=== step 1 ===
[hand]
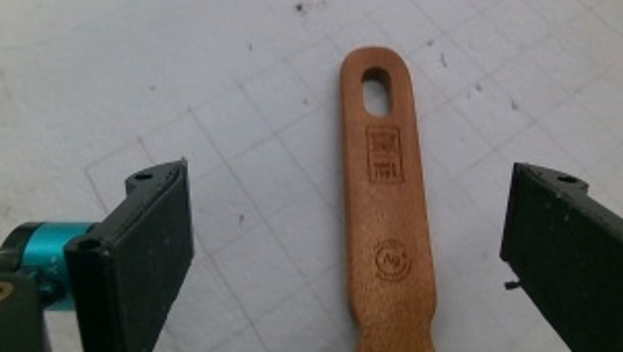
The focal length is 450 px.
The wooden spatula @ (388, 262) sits thirteen centimetres from the camera.
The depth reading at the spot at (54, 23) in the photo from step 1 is seventeen centimetres.
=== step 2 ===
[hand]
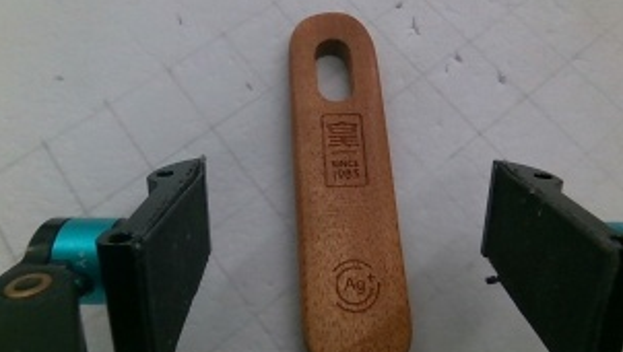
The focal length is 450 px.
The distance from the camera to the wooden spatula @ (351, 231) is eleven centimetres.
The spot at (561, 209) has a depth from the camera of seven centimetres.
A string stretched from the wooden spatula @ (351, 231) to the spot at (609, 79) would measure ten centimetres.
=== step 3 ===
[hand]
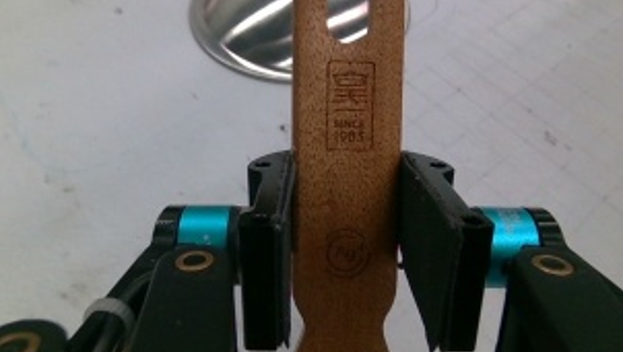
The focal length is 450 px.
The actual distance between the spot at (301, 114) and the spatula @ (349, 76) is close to one centimetre.
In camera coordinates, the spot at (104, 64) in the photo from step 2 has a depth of thirteen centimetres.
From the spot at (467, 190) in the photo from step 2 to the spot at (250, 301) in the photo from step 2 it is six centimetres.
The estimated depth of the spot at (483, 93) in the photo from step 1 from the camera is sixteen centimetres.
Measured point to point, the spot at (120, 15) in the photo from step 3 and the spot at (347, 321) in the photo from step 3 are twenty-eight centimetres apart.
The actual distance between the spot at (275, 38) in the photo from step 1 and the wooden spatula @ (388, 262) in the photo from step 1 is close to nine centimetres.
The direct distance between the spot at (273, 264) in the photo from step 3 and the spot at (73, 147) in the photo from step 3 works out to twenty-one centimetres.
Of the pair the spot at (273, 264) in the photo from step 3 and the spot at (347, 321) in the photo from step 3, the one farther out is the spot at (347, 321) in the photo from step 3.
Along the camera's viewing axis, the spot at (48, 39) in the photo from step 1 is seventeen centimetres out.
